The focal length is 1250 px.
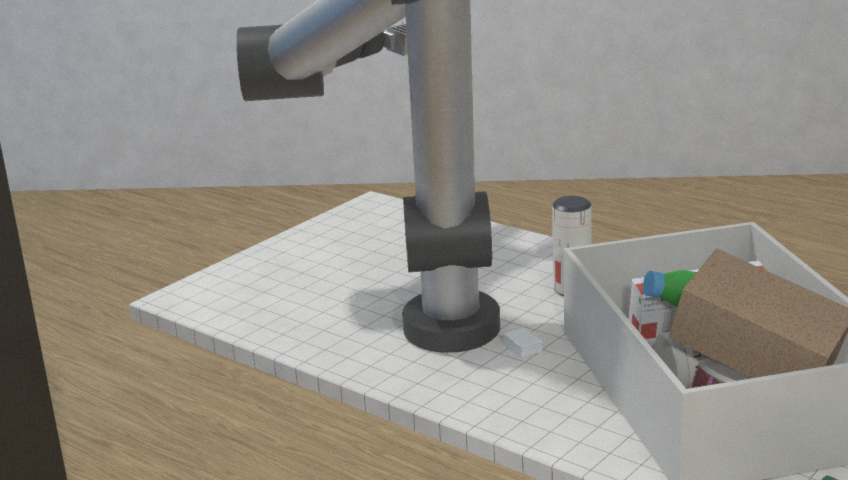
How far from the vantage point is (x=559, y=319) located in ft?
5.494

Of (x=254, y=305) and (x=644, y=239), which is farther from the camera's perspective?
(x=254, y=305)

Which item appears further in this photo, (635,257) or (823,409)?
(635,257)

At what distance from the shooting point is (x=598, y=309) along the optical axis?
1.478m

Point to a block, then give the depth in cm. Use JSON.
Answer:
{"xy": [523, 342], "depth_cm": 158.6}

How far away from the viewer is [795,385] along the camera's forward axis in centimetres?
127.1

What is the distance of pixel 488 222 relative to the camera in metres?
1.558

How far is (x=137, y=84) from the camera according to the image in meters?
4.349

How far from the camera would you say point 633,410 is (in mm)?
1401

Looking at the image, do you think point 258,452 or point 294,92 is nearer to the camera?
point 294,92

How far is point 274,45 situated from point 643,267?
55.8 cm

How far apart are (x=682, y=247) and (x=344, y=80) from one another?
2787 mm

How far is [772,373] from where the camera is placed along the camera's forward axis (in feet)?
4.371

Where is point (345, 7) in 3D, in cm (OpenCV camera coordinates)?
(-9.3, -27.6, 148.3)

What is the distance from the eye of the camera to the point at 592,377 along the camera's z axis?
5.012ft

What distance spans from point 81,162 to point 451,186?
3.226 metres

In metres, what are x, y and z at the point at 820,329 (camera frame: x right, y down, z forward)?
(0.417, 0.094, 1.314)

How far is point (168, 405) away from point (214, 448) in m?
0.251
